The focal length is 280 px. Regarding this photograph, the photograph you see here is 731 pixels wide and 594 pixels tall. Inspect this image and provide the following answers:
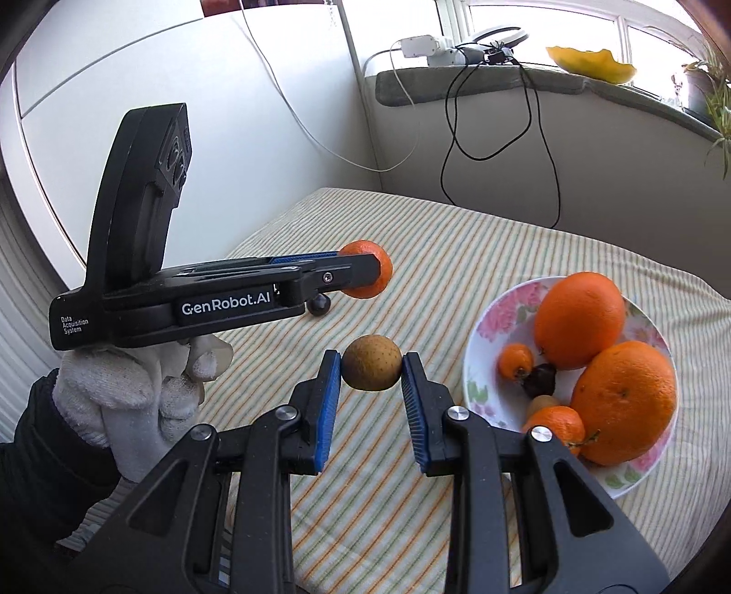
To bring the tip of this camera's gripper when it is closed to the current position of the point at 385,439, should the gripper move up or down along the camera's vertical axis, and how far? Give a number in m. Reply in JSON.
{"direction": "down", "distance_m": 0.065}

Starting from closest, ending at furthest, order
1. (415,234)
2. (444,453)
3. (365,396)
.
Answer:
(444,453), (365,396), (415,234)

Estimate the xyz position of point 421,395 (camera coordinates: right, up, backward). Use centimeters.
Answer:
(1.8, -3.5, -8.8)

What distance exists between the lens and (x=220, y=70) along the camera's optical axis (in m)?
0.290

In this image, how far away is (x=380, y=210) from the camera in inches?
15.60

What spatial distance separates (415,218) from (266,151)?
11.10 inches

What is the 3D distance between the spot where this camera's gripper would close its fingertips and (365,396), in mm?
81

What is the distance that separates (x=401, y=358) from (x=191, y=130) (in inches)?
16.53

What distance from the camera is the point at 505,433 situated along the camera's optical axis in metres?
0.070

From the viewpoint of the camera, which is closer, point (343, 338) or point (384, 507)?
point (384, 507)

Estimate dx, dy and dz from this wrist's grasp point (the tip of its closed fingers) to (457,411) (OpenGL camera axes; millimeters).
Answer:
(26, -1, 52)

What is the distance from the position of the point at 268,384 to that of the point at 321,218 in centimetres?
27.4

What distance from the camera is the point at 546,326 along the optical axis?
15.7 cm

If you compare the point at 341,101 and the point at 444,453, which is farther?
the point at 341,101

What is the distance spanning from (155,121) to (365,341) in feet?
0.429

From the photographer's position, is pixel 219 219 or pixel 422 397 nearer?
pixel 422 397

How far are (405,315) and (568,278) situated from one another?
0.143 m

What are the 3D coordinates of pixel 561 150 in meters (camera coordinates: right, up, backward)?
(0.339, 0.242, -0.361)

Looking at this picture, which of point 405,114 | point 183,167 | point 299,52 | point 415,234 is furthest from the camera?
point 405,114

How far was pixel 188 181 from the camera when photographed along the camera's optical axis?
0.330 meters

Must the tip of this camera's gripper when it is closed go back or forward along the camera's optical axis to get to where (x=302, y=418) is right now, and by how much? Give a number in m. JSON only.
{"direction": "back", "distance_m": 0.052}

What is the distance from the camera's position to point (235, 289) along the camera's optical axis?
0.089m

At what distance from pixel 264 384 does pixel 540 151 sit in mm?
542

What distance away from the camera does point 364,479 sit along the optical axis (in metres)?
0.152

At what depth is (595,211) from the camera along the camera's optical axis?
0.384m

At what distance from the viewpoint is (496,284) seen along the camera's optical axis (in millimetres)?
250

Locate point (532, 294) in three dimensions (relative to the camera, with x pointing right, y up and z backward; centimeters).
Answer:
(13.3, -0.4, -19.9)
